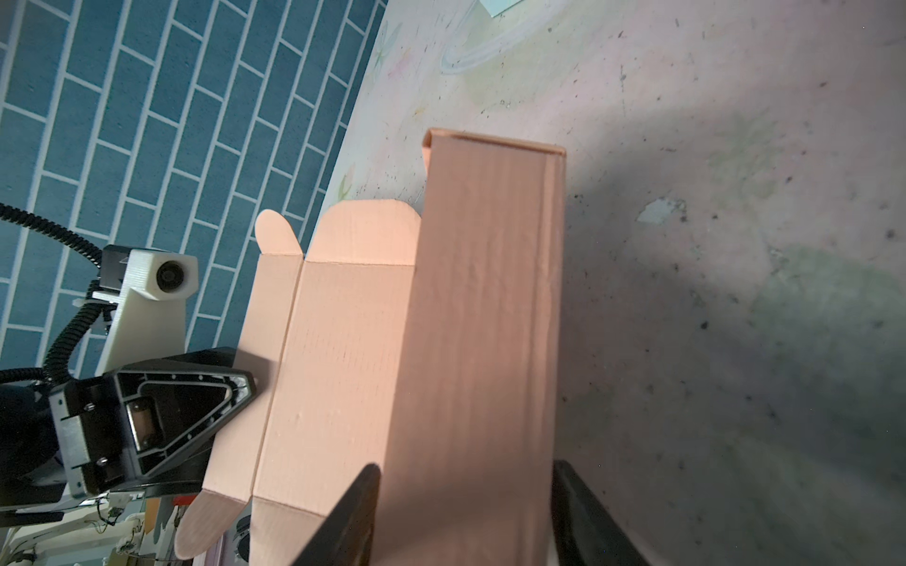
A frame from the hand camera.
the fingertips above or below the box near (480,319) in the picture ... below
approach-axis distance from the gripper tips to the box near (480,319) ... 0.5 in
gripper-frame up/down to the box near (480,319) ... 1.7 in up
